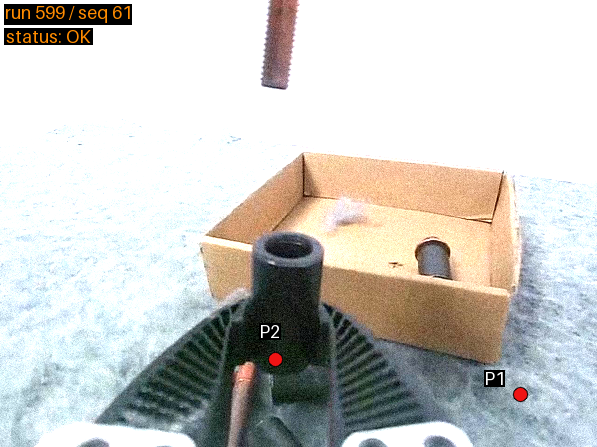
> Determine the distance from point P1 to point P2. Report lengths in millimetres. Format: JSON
{"value_mm": 124}
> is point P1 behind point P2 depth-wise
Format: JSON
{"value": true}
